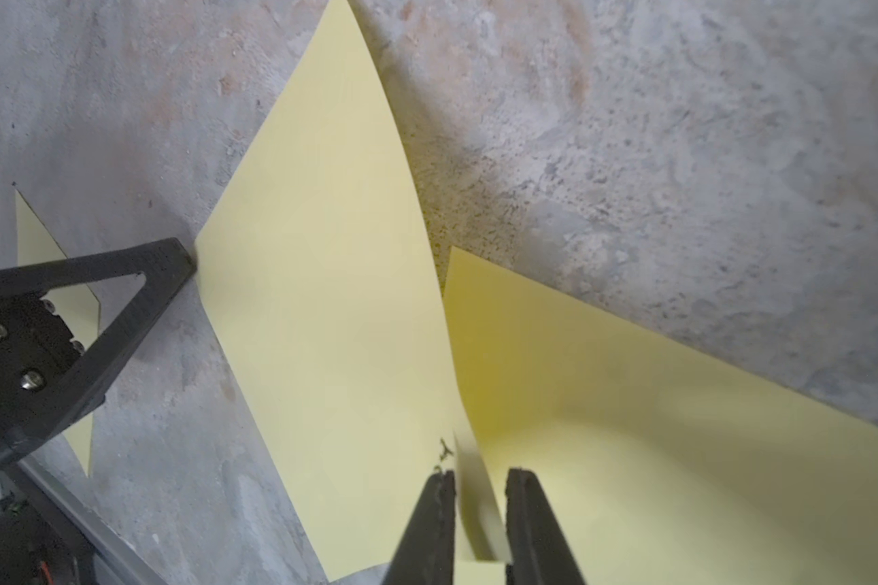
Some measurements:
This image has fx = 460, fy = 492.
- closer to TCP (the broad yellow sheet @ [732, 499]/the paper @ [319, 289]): broad yellow sheet
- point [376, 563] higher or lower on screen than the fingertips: lower
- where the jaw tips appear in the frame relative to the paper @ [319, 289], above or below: below
